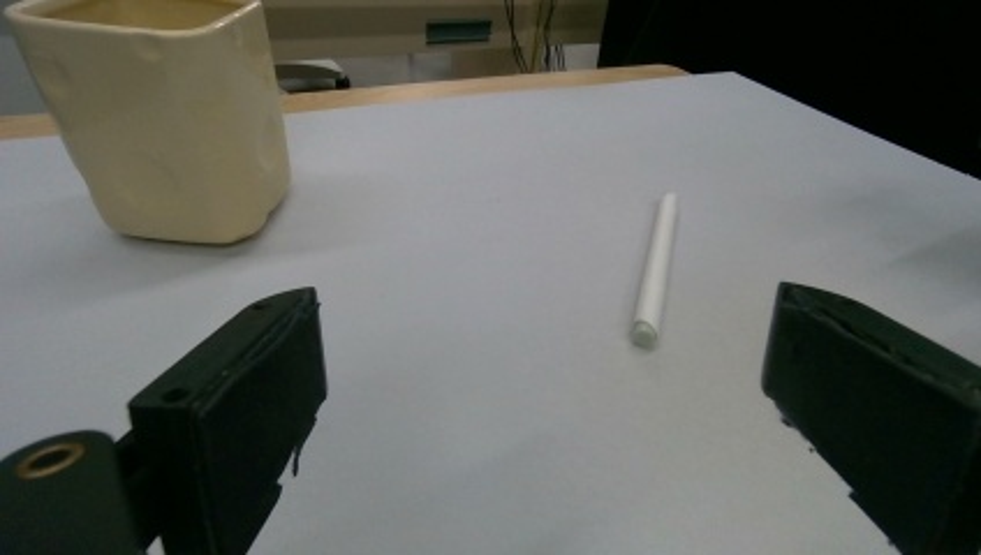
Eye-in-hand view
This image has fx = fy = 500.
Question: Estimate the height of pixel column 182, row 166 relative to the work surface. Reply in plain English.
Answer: Its height is 5.1 cm.

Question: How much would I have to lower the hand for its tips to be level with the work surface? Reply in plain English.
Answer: The tips are 9.9 cm up.

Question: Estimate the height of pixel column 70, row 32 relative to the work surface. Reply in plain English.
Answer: Its height is 10.8 cm.

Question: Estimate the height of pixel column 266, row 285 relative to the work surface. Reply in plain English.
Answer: It's 0.0 cm up.

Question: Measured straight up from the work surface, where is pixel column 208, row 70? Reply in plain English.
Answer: Its height is 9.6 cm.

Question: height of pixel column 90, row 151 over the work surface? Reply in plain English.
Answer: It's 5.6 cm up.

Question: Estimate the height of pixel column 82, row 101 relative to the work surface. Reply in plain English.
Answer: Its height is 8.0 cm.

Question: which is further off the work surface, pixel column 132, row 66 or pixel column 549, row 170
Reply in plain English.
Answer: Pixel column 132, row 66 is higher.

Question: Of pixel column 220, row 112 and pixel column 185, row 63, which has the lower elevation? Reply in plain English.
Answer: Pixel column 220, row 112 is lower.

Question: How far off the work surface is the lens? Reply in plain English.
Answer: It's 17.7 cm up.

